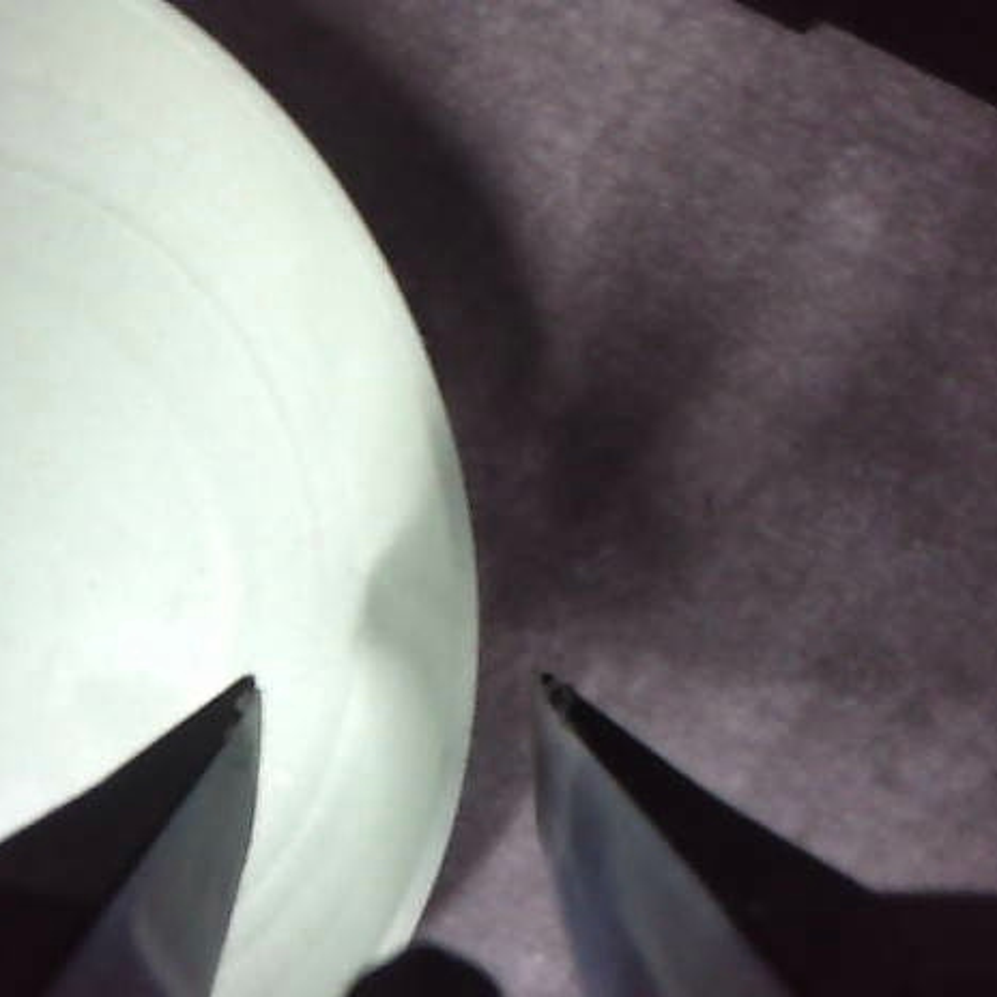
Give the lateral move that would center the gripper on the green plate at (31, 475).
Laterally, the green plate at (31, 475) lies away from the gripper tips by 6.6 centimetres to the left.

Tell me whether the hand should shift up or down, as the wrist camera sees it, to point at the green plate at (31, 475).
To point straight at the green plate at (31, 475), the robot's hand shifts in its camera picture up.

